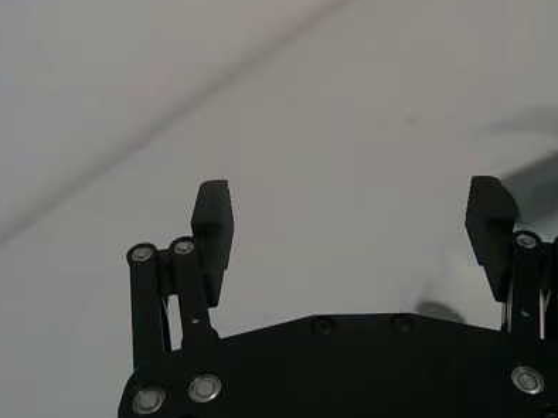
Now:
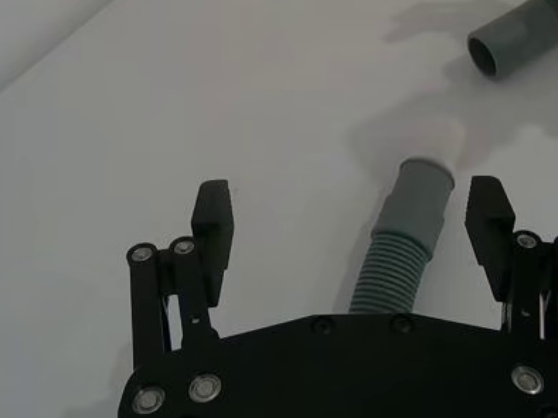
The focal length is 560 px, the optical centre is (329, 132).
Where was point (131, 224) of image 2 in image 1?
hidden
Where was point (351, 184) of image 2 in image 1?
hidden
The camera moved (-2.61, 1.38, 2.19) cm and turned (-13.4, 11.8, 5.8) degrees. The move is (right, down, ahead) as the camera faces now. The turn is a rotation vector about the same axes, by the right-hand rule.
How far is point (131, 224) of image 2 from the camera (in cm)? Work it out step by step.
Match in image 1: hidden, so can't triangulate
Depth by eye ~ 26.9 cm
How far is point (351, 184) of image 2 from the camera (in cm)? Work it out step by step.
Match in image 1: hidden, so can't triangulate
Depth by eye ~ 27.8 cm
